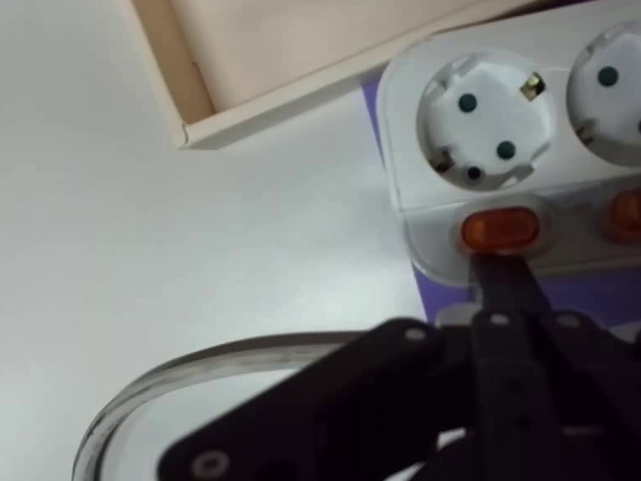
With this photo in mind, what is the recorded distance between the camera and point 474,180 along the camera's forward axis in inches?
7.34

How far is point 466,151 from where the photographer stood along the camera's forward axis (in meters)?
0.18

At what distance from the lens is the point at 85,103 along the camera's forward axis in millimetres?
250

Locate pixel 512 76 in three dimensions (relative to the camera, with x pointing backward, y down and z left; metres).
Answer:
(-0.170, -0.047, -0.055)

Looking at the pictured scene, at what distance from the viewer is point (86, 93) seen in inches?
9.83

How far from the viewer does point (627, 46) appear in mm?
165

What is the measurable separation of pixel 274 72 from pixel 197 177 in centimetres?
5.1

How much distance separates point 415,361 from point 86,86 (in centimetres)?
19.3

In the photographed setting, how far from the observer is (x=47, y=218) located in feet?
0.86

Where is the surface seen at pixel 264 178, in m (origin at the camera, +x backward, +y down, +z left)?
(-0.233, -0.023, 0.021)

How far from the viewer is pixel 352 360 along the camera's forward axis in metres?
0.11

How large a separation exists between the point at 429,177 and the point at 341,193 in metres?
0.06

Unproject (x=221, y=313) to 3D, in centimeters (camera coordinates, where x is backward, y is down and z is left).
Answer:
(-24.5, 2.9, 3.8)

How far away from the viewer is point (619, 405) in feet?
0.29

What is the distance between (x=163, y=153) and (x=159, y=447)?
12.0cm

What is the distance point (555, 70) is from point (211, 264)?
14.6 cm

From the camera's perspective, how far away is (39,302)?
26.9 centimetres

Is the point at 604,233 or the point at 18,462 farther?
the point at 18,462

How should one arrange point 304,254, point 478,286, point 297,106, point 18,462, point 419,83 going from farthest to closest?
point 18,462
point 304,254
point 297,106
point 419,83
point 478,286

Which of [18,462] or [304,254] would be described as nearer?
[304,254]

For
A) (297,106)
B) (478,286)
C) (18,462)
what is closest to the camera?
(478,286)

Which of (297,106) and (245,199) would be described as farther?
(245,199)

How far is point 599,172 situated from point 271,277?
0.416 ft
